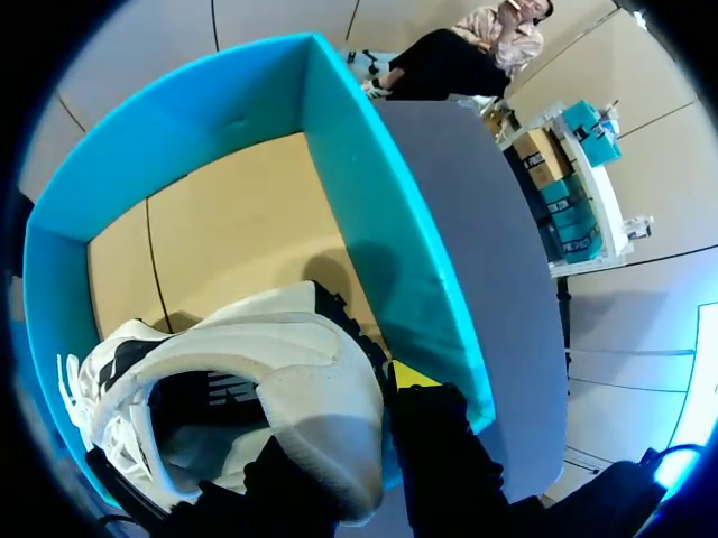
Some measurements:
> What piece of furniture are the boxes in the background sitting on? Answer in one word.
Shelf
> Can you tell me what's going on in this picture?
A black gripper is at a white sneaker in an open blue box, with a seated person and a shelf of boxes in the background.
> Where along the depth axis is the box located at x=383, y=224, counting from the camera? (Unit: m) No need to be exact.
0.14
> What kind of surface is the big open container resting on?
A grey tabletop
